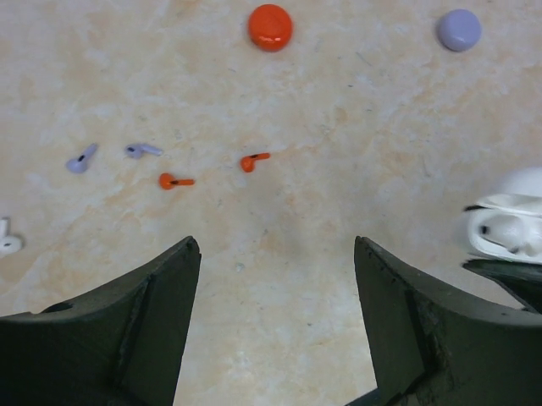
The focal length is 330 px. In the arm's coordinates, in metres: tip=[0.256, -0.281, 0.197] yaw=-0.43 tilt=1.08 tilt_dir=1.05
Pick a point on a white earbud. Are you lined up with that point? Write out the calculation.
White earbud: pixel (10, 244)
Spot straight below the gripper: (248, 258)
Offset right in the image: about -0.213 m
Offset up in the image: about 0.009 m
Image right, in the arm's axes = (cos(yaw), sin(yaw)) = (cos(-0.43), sin(-0.43)) = (0.909, -0.417)
Image up, in the arm's axes = (-sin(yaw), cos(yaw)) = (0.417, 0.909)
Move = offset right * image right + offset up * image up = -0.213 * (0.909, -0.417) + 0.009 * (0.417, 0.909) = (-0.190, 0.097) m
New position = tip + move = (0.256, -0.281) + (-0.190, 0.097) = (0.066, -0.184) m
Distance to move = sqrt((-0.190)^2 + 0.097^2) = 0.213 m
Lined up (within 0.02 m)? 0.213 >= 0.02, so no
